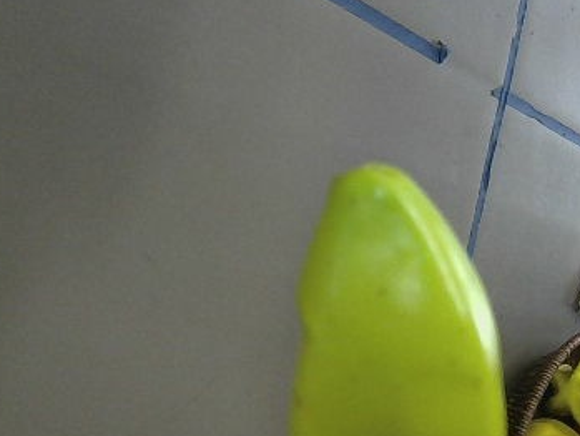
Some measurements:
Distance of point (176,253) from the lens?
39.1 cm
Camera-to-point (376,92) range?
47.9 cm
So how far away from us is point (12,401) in this picture?
34.2 cm
Work out how far point (383,413) is from the camera's viewpoint.
13.8 cm
Please estimate how far point (176,253) lies from point (336,413).
25.6 cm
